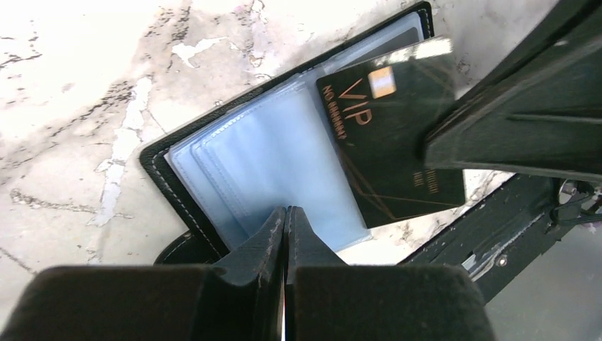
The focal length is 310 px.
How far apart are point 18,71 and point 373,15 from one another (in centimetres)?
14.3

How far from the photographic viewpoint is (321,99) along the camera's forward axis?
0.450 feet

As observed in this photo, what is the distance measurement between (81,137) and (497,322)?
0.407 m

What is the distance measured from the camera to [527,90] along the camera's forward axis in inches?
4.49

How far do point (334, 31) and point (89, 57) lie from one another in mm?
99

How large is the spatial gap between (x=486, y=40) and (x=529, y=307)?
0.336m

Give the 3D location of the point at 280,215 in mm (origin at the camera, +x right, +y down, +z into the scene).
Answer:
(-10, 17, 127)

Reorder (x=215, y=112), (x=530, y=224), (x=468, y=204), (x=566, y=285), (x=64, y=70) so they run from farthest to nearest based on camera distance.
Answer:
1. (x=566, y=285)
2. (x=530, y=224)
3. (x=468, y=204)
4. (x=215, y=112)
5. (x=64, y=70)

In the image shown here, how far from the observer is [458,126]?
124 millimetres

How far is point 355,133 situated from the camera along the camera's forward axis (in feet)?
0.462

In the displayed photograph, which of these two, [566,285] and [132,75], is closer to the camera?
[132,75]

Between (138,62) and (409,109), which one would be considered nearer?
(138,62)

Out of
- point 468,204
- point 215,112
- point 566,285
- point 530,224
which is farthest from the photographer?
point 566,285

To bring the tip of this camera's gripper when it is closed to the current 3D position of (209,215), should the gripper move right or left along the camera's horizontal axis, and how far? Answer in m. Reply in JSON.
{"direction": "left", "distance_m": 0.033}

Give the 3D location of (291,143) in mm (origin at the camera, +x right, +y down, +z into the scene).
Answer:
(-6, -14, 140)

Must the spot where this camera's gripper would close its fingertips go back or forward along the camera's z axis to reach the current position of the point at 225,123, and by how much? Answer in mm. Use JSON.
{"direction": "back", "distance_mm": 22}

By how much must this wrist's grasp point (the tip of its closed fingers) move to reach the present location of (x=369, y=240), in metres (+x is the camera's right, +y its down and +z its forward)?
(0.050, 0.024, 0.050)

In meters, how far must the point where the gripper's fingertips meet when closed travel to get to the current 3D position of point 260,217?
0.015

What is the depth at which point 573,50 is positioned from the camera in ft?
0.337

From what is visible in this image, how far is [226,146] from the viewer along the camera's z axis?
0.128 m

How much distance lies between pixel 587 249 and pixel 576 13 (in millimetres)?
421

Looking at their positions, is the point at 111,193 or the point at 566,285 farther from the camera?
the point at 566,285

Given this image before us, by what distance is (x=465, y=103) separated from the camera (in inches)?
5.02

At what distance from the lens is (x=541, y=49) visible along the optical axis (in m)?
0.115

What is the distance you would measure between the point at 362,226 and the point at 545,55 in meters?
0.110

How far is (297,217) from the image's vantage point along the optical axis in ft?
0.403

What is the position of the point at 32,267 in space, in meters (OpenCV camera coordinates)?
(-0.103, 0.035, 0.115)
